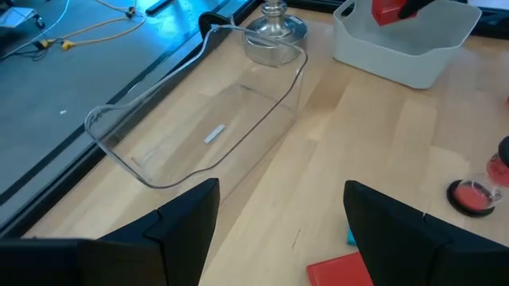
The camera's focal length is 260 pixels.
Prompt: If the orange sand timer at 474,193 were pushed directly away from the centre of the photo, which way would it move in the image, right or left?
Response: right

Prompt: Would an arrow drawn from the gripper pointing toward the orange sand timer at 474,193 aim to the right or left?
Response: right

